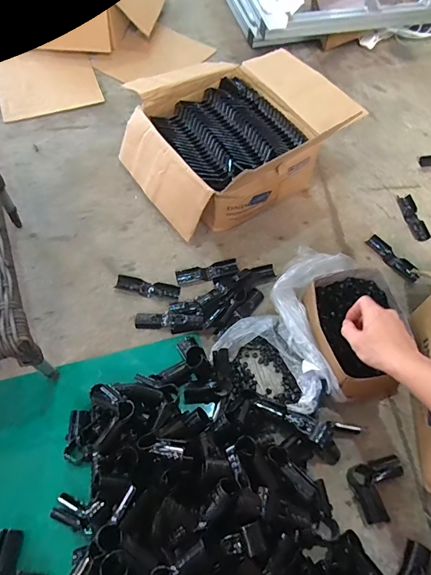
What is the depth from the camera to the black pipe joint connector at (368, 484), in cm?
62.2
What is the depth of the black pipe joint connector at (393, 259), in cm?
86.2
